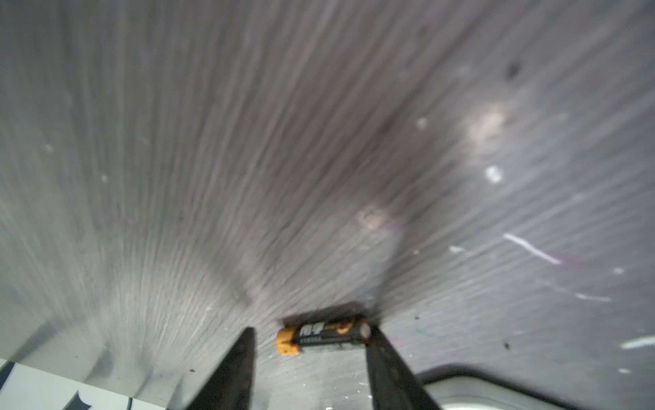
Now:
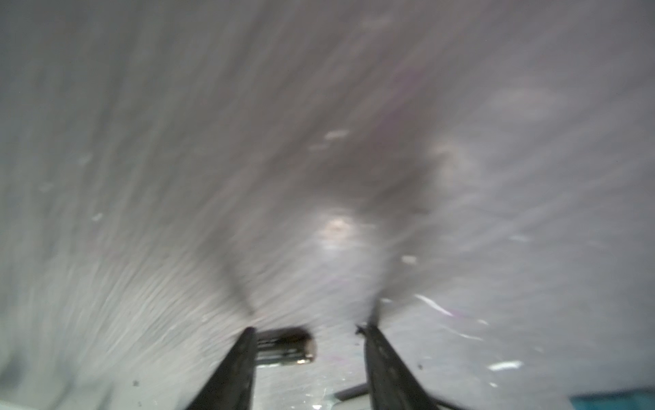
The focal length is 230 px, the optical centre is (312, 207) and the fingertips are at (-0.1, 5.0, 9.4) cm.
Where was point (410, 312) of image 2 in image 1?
[494, 264]
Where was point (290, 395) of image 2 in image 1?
[342, 383]
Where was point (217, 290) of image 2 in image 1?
[241, 258]
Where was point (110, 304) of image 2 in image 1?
[146, 285]
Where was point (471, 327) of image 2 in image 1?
[595, 281]
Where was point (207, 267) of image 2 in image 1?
[225, 226]
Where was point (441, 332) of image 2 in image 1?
[542, 292]
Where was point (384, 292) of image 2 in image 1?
[452, 236]
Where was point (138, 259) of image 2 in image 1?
[155, 226]
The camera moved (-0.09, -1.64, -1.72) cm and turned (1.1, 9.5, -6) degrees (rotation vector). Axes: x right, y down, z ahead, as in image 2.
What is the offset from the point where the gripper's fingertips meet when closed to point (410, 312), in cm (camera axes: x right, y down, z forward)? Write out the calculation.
In image 1: (494, 264)
Lens distortion: small, but non-square pixels can throw off triangulation
Depth ≈ 8.4 cm
Right of the camera ≈ 3.6 cm
Down from the camera ≈ 3.6 cm
From the fingertips = (right, down, depth) - fingertips = (3.6, 3.6, 8.4) - (-0.1, 5.0, 9.4) = (3.7, -1.4, -1.0) cm
Would closing now pinch that exact spot? maybe
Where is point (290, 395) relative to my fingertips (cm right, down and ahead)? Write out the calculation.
In image 1: (342, 383)
Lens distortion: small
With the camera's turn undone = (342, 383) rotated by (-1.1, -9.5, 6) degrees = (285, 390)
Parallax in x = 285 - 290 = -5 px, too small to triangulate
Depth ≈ 16.9 cm
Right of the camera ≈ -1.6 cm
Down from the camera ≈ 12.9 cm
From the fingertips = (right, down, depth) - fingertips = (-1.6, 12.9, 16.9) - (-0.1, 5.0, 9.4) = (-1.5, 7.9, 7.5) cm
Would closing now pinch that exact spot? no
